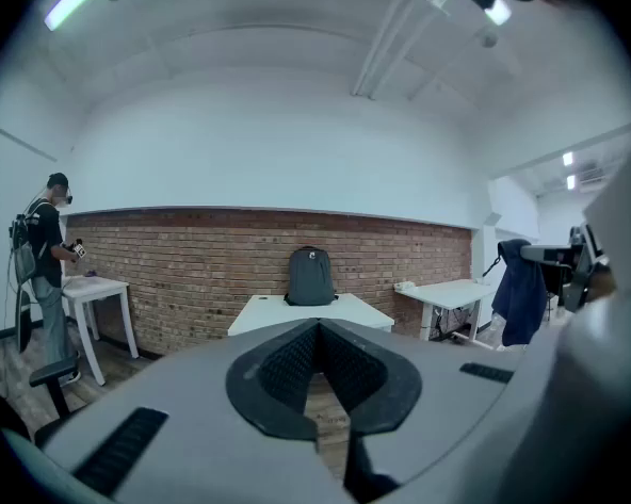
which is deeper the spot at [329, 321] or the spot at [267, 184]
That's the spot at [267, 184].
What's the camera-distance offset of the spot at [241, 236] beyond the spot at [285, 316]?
Roughly 0.365 meters.
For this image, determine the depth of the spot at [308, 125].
Depth: 1.102 meters.
